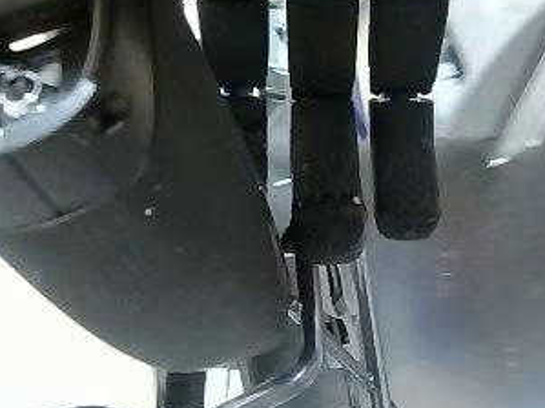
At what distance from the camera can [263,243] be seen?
3.30 inches

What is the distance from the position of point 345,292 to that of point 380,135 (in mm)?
44

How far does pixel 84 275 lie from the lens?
6.5cm

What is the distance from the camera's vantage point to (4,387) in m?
0.220

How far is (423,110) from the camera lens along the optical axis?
0.447 feet

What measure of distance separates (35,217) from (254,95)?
87 millimetres

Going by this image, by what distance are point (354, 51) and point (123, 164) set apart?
3.63 inches

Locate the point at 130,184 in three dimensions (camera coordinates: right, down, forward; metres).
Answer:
(-0.015, -0.002, 0.056)

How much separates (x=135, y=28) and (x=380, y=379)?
13.1 centimetres

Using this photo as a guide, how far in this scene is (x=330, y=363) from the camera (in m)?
0.149

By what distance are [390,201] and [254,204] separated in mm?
63

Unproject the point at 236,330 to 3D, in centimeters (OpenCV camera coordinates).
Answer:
(-0.6, 2.1, 9.0)

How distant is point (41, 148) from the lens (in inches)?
1.91

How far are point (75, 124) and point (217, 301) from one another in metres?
0.040

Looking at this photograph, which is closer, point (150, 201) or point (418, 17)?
point (150, 201)

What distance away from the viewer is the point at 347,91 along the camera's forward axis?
0.457ft

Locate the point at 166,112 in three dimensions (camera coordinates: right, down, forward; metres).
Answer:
(-0.011, -0.010, 0.056)

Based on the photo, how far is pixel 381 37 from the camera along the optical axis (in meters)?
0.125

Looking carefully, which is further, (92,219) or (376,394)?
(376,394)

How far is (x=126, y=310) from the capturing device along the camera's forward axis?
0.073m
